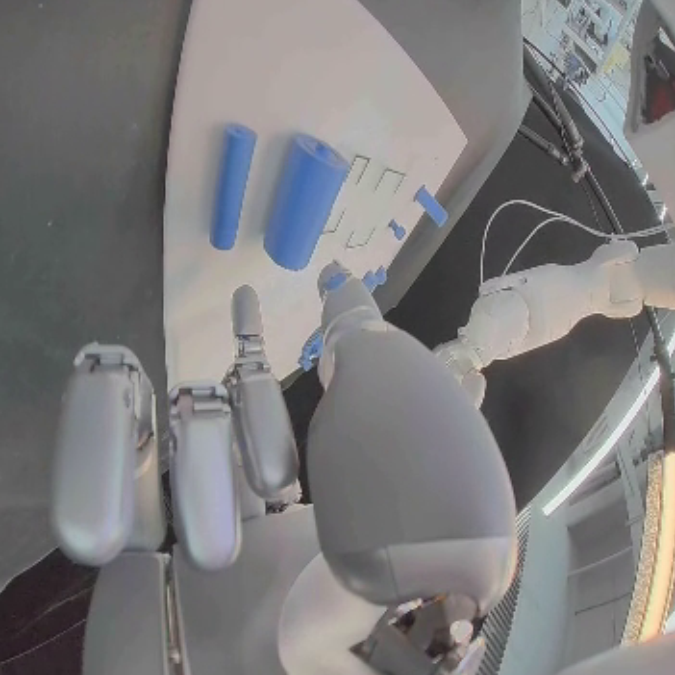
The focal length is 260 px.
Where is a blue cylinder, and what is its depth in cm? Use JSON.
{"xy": [310, 183], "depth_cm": 11.9}
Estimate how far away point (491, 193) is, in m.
0.57
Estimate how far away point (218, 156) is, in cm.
10.3
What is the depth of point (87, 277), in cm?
9.5
